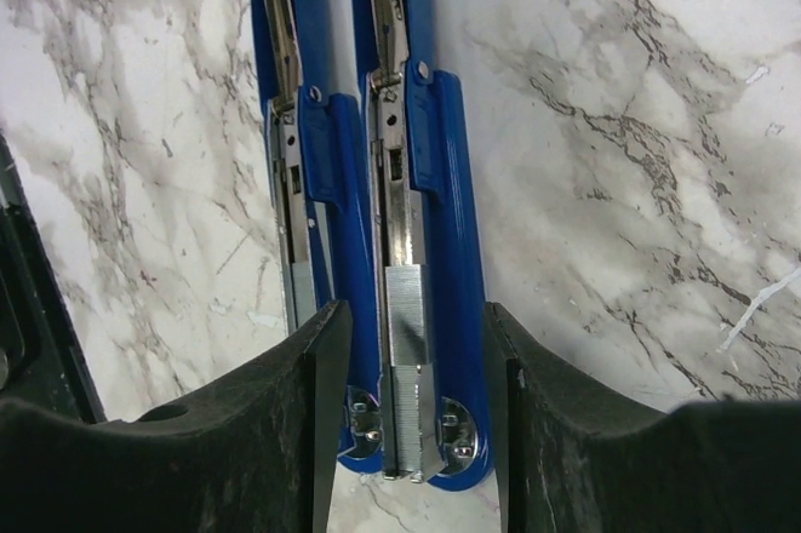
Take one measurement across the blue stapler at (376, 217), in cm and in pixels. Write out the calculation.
Actual span ~ 7.3 cm
Edge pixels: (279, 229), (473, 207)
Span in the image = sqrt((473 - 279)**2 + (229 - 207)**2) = 195 px
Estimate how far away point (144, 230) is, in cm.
28.5
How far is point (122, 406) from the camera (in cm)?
29.0
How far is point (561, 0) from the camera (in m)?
0.181
